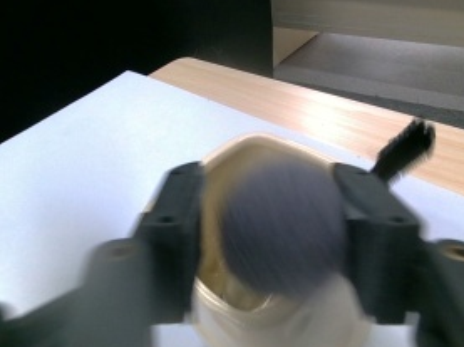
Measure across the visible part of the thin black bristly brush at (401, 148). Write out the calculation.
Real size ≈ 1.1 cm
Opposite edges: (393, 140), (415, 163)
Size in the image = √((415 − 393)² + (163 − 140)²) = 32 px
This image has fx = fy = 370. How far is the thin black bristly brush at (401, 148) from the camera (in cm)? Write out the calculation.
Depth = focal length × real size ÷ size in the image = 370 × 1.1 ÷ 32 = 12.7 cm
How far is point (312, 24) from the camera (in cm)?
144.9
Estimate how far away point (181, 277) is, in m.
0.078
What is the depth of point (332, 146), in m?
0.329
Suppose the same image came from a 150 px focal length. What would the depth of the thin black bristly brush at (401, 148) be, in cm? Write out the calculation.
Depth = focal length × real size ÷ size in the image = 150 × 1.1 ÷ 32 = 5.2 cm
